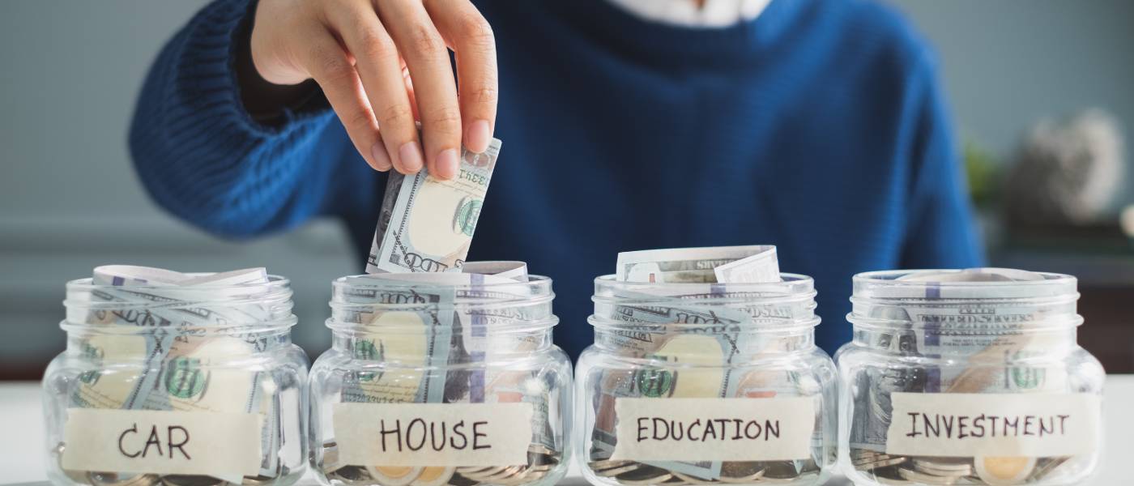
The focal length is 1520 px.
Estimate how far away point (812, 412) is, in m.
0.592
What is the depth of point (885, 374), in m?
0.600
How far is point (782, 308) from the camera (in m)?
0.601
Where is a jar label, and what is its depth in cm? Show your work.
Location: (992, 424)
Edges: (888, 428), (1099, 424)
Size in the image = √((1099 − 888)² + (428 − 424)²) = 211 px
Actual size ≈ 8.1 cm
Distance = focal length × actual size ÷ size in the image = 1520 × 8.1 ÷ 211 = 58.4 cm
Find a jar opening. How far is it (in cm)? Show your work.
Location: (178, 306)
Edges: (65, 306), (292, 306)
Size in the image = 292 − 65 = 227 px
Actual size ≈ 8.9 cm
Distance = focal length × actual size ÷ size in the image = 1520 × 8.9 ÷ 227 = 59.6 cm
